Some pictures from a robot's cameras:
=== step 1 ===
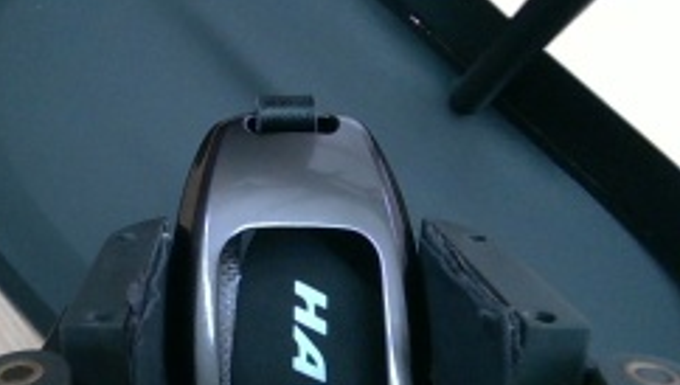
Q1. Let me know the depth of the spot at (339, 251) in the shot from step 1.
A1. 9.2 cm

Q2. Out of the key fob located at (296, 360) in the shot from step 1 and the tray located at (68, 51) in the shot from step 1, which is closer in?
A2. the key fob

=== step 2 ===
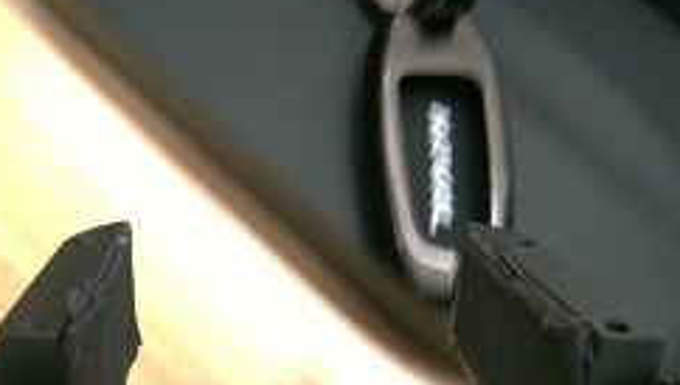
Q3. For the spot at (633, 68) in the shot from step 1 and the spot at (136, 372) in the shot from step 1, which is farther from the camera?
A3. the spot at (633, 68) in the shot from step 1

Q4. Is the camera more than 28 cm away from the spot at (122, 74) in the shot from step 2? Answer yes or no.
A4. no

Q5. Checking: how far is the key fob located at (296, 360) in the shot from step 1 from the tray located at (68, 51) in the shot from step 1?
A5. 15.4 cm

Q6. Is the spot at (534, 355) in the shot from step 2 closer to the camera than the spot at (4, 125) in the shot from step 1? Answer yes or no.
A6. yes

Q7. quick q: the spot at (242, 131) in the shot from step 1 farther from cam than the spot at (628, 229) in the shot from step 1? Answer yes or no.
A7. no

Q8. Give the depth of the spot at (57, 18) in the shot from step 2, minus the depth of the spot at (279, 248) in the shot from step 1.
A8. 10.0 cm

